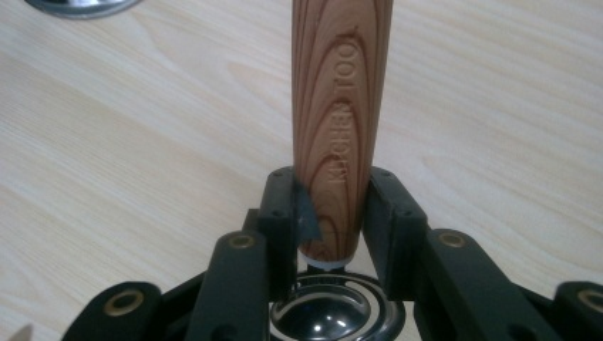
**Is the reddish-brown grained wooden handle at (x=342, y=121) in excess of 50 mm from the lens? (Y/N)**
Y

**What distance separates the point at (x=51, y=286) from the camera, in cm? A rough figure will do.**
20 cm

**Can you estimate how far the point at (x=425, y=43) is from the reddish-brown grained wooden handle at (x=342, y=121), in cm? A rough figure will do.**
17 cm

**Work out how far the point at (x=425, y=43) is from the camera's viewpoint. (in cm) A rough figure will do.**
21 cm

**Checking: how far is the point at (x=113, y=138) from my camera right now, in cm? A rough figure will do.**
21 cm

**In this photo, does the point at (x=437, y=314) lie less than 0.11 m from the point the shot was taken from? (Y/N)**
Y

